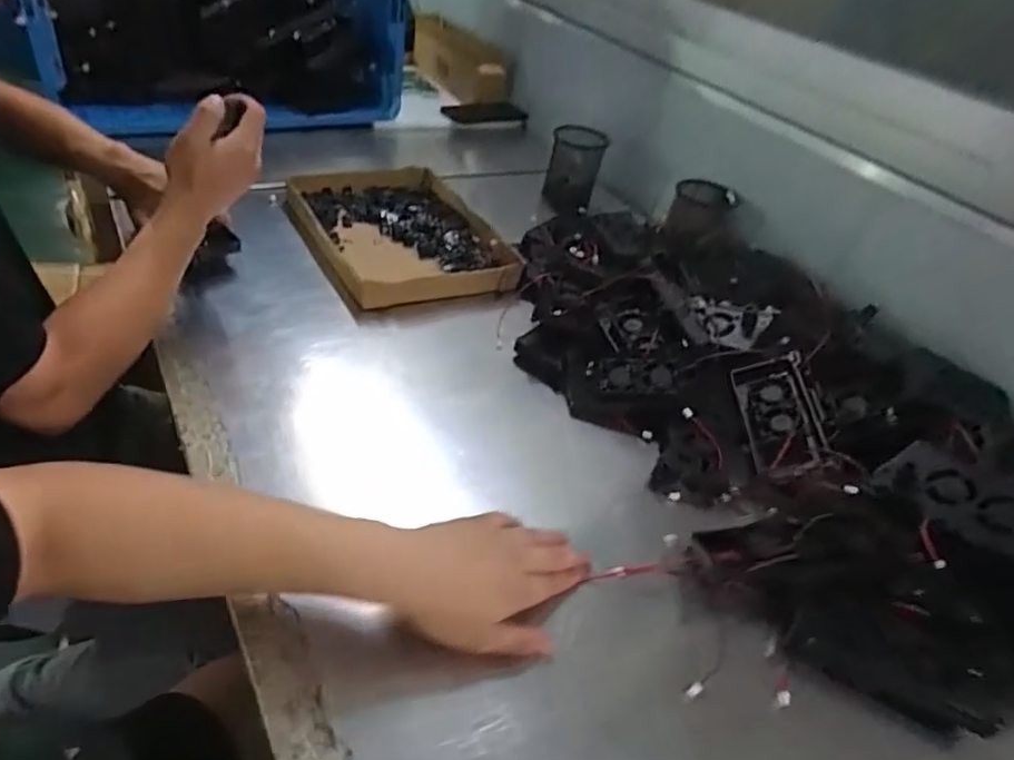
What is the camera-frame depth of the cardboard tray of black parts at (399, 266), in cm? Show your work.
Edge pixels: (286, 186), (519, 281)
Actual span parallel to the image plane ≈ 34.5 cm
Span in pixels = √((519 − 286)² + (281 − 186)²) = 252 px
Focal length ≈ 640 px
Distance from the camera = focal length × actual span / span in pixels = 640 × 34.5 / 252 = 87.6 cm
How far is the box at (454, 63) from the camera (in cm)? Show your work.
Edge pixels: (413, 41), (510, 89)
Actual span parallel to the image plane ≈ 22.5 cm
Span in pixels = √((510 − 413)² + (89 − 41)²) = 108 px
Distance from the camera = focal length × actual span / span in pixels = 640 × 22.5 / 108 = 133.3 cm
